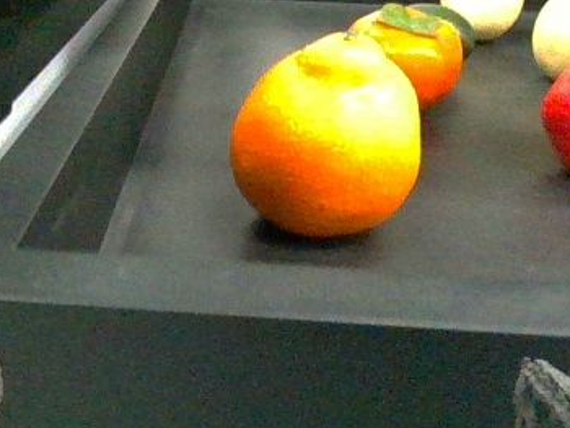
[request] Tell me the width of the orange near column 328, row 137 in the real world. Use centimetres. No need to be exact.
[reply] Approximately 9 centimetres
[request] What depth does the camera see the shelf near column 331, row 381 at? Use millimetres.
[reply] Approximately 178 millimetres
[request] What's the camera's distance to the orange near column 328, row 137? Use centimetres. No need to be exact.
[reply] Approximately 27 centimetres
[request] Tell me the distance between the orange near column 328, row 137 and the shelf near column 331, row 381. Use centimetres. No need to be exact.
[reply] Approximately 12 centimetres
